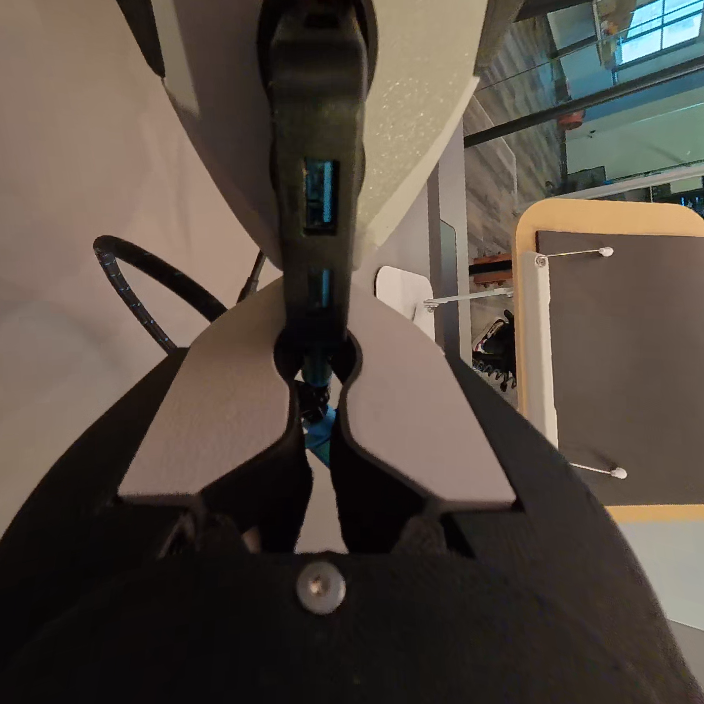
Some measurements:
Input: I'd like the distance from the camera to the spot at (x=457, y=488). In mm, please.
Output: 69
Input: Tell me the distance from the camera to the spot at (x=271, y=486). In mm, please.
Output: 71
Input: What's the 3D distance the spot at (x=500, y=362) to the spot at (x=457, y=488)? In mm, please.
Output: 2044
